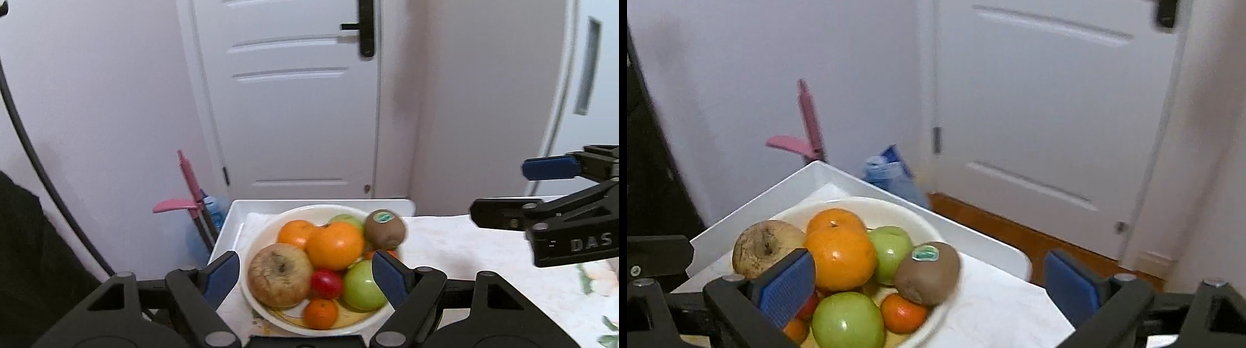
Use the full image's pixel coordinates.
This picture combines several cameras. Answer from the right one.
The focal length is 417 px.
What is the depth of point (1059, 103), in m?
1.21
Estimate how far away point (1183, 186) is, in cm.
107.5
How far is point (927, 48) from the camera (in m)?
1.39
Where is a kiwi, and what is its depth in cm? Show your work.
Pixel: (927, 272)
Endpoints: (904, 258), (957, 288)
Size in pixels = sqrt((957 - 904)**2 + (288 - 258)**2) = 61 px
True size ~ 4.5 cm
Distance = focal length * true size / size in pixels = 417 * 4.5 / 61 = 30.8 cm
